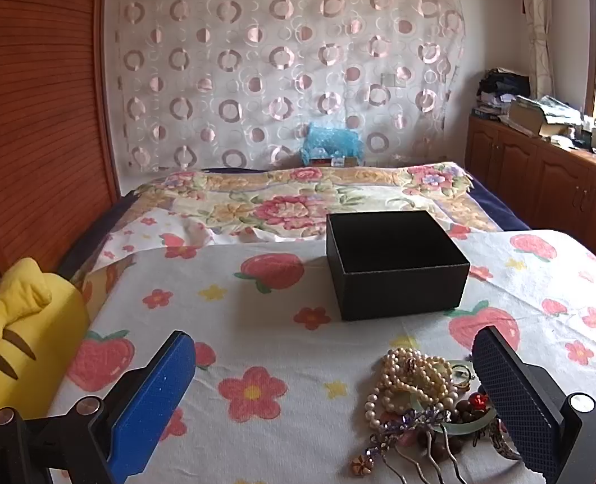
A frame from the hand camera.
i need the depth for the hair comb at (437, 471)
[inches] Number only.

7.2

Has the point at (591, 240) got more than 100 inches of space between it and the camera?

no

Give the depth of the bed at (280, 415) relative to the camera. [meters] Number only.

0.239

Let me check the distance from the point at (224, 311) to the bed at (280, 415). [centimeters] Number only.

13.9

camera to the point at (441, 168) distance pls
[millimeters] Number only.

1465

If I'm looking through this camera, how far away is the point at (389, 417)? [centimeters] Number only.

22.9

